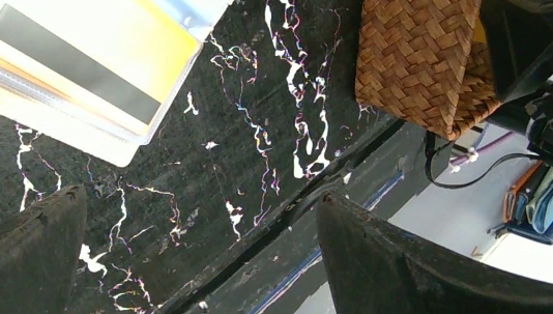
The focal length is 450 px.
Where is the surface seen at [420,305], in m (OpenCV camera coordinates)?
(0.025, 0.026, 0.084)

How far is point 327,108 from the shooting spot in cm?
34.4

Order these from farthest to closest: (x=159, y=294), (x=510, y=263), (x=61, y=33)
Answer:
(x=510, y=263), (x=159, y=294), (x=61, y=33)

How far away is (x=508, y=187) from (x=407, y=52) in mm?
635

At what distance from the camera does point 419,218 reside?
0.596m

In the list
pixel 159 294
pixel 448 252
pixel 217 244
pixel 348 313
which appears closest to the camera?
pixel 448 252

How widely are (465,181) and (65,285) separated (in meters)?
0.616

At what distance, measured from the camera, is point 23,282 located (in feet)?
0.309

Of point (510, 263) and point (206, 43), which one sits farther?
point (510, 263)

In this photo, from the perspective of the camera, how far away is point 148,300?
29.5cm

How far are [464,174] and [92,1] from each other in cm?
57.4

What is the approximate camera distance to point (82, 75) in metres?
0.177

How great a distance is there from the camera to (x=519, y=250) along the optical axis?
3.816 ft

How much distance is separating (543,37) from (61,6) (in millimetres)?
244

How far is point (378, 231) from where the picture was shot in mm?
108

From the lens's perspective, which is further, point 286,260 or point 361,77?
point 286,260

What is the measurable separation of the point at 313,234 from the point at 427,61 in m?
0.191

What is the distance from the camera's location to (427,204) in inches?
23.29

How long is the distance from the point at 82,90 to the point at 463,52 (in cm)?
21.6

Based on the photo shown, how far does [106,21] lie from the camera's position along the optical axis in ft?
0.577

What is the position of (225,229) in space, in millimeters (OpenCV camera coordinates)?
(-37, 52, 320)

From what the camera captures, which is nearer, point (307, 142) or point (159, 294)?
point (159, 294)

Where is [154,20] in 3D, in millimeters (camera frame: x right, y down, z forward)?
(-54, -61, 193)
